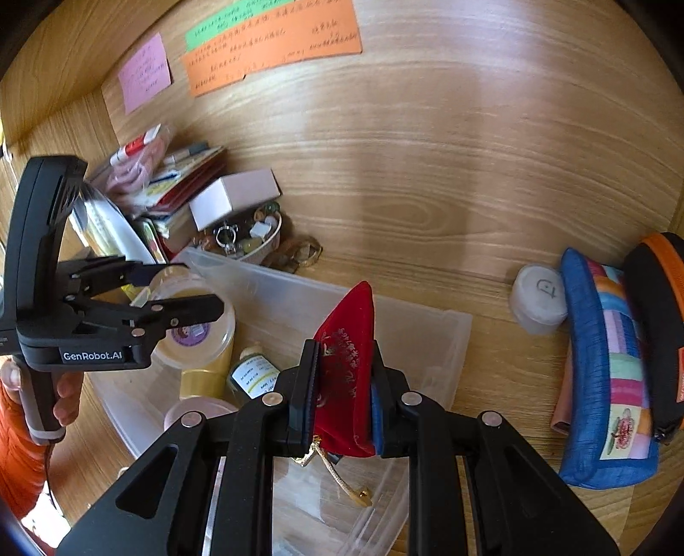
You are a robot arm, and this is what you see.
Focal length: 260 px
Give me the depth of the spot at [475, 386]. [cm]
Close to 17.1 centimetres.
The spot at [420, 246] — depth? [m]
It's about 0.255 metres away.
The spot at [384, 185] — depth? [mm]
Around 226 millimetres.
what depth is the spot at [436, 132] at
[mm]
Somewhere near 173 millimetres.
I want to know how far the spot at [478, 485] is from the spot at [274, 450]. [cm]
Just about 5.8 centimetres.
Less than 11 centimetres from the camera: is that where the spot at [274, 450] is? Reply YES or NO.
YES.
